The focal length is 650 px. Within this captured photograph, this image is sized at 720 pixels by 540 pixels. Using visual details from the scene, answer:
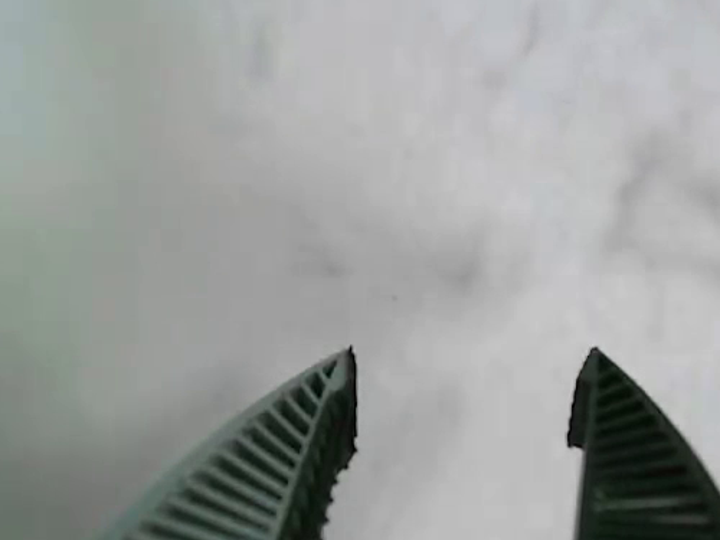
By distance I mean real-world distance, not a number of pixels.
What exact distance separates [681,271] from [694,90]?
0.037 metres

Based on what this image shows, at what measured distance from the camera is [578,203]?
134 mm

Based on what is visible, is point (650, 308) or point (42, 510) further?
point (42, 510)

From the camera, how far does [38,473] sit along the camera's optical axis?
15.4cm

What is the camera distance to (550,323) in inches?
5.39

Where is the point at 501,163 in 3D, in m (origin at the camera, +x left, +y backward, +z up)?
(-0.030, -0.135, 0.022)

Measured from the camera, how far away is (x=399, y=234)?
13.9 cm

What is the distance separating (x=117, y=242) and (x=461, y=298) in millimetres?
76

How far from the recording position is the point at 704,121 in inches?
5.11

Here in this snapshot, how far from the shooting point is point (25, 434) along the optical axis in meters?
0.153

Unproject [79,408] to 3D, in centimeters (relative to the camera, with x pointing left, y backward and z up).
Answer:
(6.3, -15.1, -3.1)

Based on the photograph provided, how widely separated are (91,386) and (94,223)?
36mm

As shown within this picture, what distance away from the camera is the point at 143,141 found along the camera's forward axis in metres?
0.144

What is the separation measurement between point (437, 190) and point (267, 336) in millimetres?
49

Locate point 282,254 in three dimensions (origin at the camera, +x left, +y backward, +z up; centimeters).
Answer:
(1.7, -14.2, 0.3)

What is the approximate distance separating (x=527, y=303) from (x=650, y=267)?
0.084 feet

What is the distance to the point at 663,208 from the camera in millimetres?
132

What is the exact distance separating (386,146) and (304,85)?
22 millimetres

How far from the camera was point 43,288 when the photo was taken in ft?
0.491
